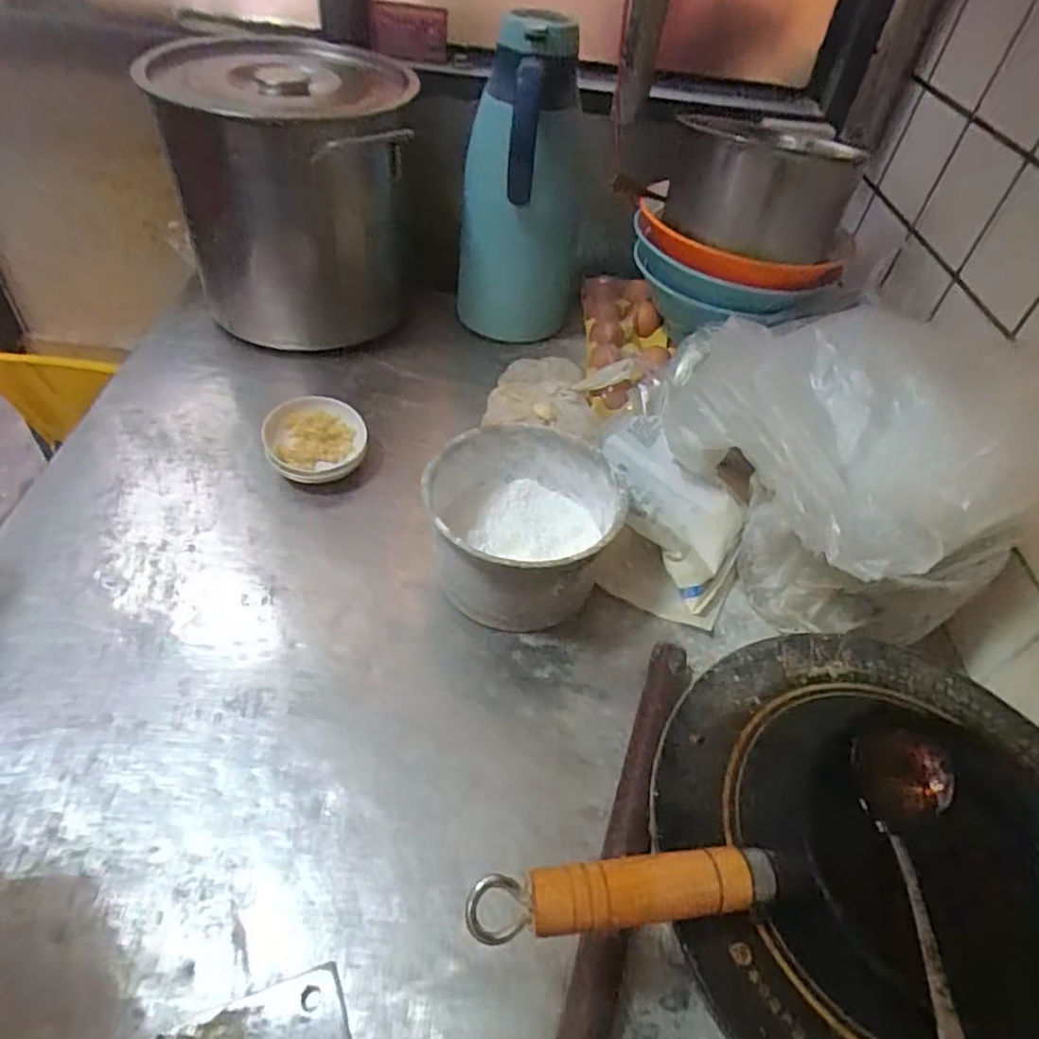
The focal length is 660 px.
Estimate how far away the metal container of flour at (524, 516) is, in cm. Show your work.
Edges: (524, 424), (524, 633)
True span ≈ 17.1 cm
Apparent span = 633 - 424 = 209 px
Depth = focal length * true span / apparent span = 660 * 17.1 / 209 = 54.0 cm
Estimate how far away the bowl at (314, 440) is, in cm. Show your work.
Edges: (261, 440), (368, 440)
True span ≈ 10.1 cm
Apparent span = 368 - 261 = 107 px
Depth = focal length * true span / apparent span = 660 * 10.1 / 107 = 62.3 cm
